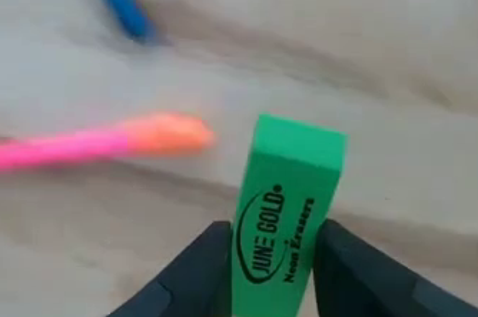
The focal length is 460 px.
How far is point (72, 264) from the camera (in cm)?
18.3
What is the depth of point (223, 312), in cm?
8.2
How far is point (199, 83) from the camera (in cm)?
15.3
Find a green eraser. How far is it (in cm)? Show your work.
Location: (284, 217)
Endpoints: (236, 212), (318, 231)
Size in pixels = √((318 − 236)² + (231 − 212)²) = 84 px
Actual size ≈ 1.7 cm
Distance = focal length × actual size ÷ size in pixels = 460 × 1.7 ÷ 84 = 9.3 cm
